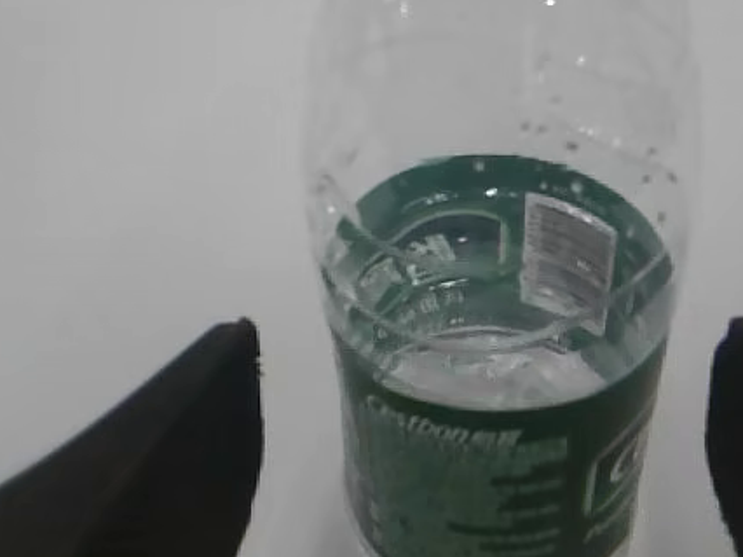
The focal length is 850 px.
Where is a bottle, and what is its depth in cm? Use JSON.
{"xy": [501, 112], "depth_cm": 31.3}
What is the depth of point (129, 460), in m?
0.08
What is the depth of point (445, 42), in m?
0.35
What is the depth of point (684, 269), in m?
0.25
